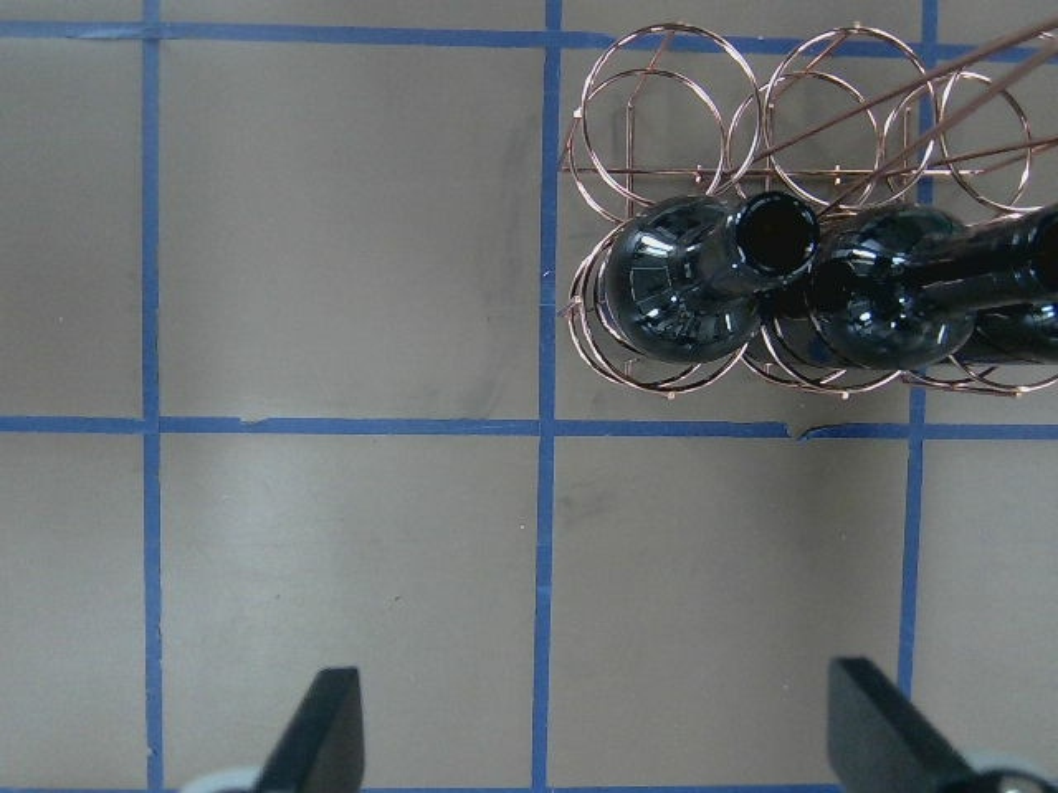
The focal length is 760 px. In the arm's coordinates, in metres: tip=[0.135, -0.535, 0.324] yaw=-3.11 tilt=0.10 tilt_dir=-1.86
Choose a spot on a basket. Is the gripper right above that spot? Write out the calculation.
Basket: at (662, 98)
Going straight down, the gripper lands at: (538, 488)
Gap right in the image ≈ 0.080 m
Gap up in the image ≈ 0.243 m
Image right, in the arm's axes = (cos(yaw), sin(yaw)) = (cos(-3.11), sin(-3.11)) = (-1.000, -0.032)
Image up, in the arm's axes = (-sin(yaw), cos(yaw)) = (0.032, -1.000)
Move = gap right × image right + gap up × image up = 0.080 × (-1.000, -0.032) + 0.243 × (0.032, -1.000) = (-0.072, -0.246) m
New position = tip + move = (0.135, -0.535) + (-0.072, -0.246) = (0.063, -0.781) m
Distance to move = √((-0.072)² + (-0.246)²) = 0.256 m
Lined up (within 0.02 m)? 0.256 ≥ 0.02, so no
